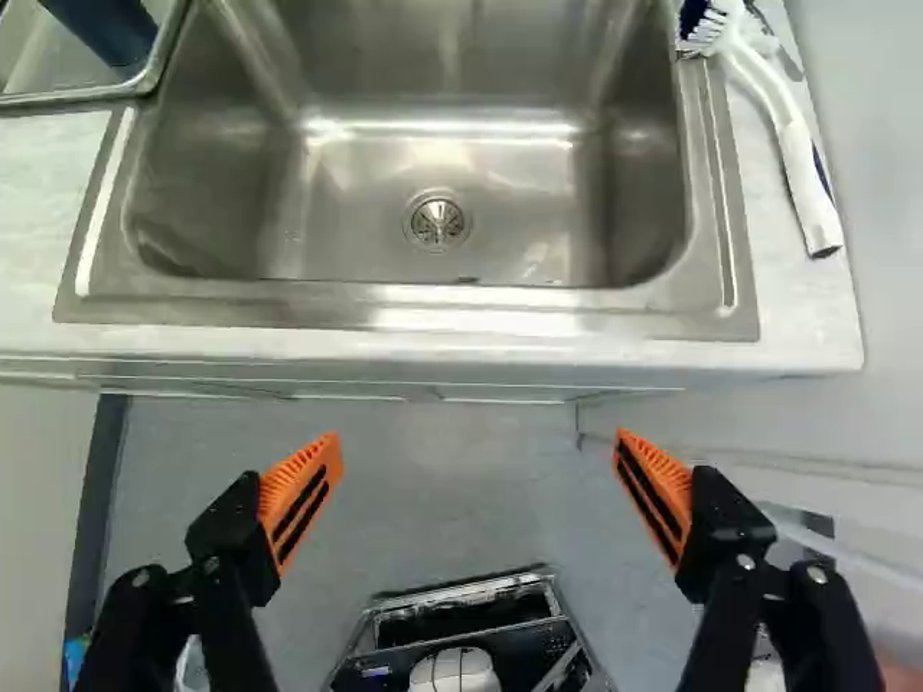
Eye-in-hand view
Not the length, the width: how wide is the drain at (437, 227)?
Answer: about 9.9 cm
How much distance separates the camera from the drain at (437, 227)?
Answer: about 53.7 cm
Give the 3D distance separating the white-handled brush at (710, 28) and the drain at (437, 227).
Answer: about 37.8 cm
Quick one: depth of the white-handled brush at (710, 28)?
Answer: about 32.5 cm
